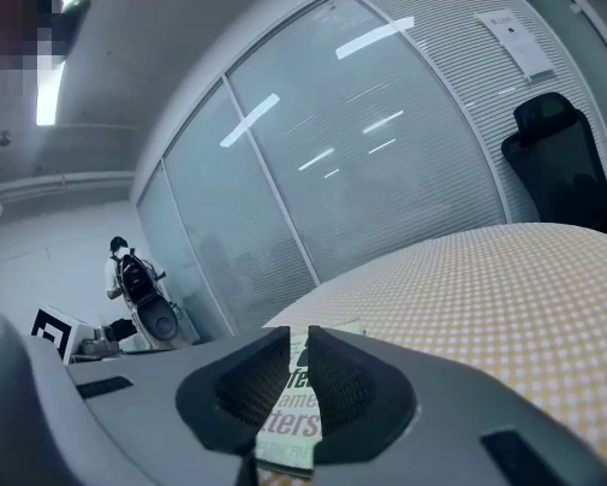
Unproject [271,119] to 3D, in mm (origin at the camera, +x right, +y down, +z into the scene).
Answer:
(-195, -755, 976)

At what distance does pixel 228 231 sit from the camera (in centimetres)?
130.3

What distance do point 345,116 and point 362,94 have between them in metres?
0.15

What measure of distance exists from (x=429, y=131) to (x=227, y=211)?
1.32 m

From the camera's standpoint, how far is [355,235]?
949 millimetres

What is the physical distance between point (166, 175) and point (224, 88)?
104.2cm

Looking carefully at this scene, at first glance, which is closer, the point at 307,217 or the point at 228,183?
the point at 307,217

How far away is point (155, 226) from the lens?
5.921 ft

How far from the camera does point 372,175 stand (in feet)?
2.77

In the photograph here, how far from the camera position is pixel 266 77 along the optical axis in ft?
3.00

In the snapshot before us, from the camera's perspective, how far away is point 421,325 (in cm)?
29.6

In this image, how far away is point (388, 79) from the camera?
67.8cm

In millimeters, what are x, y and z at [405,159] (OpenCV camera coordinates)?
(490, -396, 761)

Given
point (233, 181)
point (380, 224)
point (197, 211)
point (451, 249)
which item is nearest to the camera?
point (451, 249)

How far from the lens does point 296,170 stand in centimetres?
99.5

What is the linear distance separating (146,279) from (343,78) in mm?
2160

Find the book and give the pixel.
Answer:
[287,430]

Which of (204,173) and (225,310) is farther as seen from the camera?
(225,310)
